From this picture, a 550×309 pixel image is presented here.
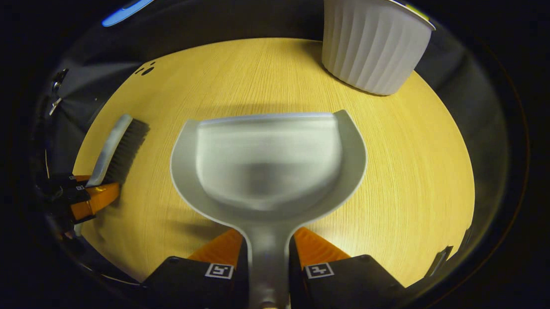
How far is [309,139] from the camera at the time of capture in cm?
17.4

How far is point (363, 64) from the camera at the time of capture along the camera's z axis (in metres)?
0.19

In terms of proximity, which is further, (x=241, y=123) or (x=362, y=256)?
(x=241, y=123)

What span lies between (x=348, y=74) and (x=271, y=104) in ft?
0.51

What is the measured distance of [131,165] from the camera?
187 mm

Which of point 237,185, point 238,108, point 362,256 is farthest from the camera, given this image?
point 238,108

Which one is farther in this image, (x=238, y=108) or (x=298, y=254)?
(x=238, y=108)

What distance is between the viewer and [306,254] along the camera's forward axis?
0.08 meters

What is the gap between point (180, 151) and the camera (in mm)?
150

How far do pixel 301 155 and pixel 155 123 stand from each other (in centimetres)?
25.9

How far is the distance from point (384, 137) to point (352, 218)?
0.14 m

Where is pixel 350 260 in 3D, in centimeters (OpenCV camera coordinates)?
(4.6, 7.0, 6.5)

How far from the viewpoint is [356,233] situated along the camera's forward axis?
144 mm

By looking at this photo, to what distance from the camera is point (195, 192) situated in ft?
0.46

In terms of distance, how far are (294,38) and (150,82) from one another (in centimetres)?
44.8

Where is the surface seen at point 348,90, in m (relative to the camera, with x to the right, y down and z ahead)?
(0.136, -0.133, 0.247)

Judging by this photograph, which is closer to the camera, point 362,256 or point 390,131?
point 362,256

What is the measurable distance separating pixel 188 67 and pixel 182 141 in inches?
11.74

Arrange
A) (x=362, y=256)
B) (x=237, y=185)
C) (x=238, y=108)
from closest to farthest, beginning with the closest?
1. (x=362, y=256)
2. (x=237, y=185)
3. (x=238, y=108)

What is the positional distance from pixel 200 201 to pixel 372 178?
19.9 cm

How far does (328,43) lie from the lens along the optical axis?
208 mm

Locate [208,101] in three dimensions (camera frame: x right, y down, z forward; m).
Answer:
(-0.111, -0.102, 0.237)

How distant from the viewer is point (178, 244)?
0.455ft
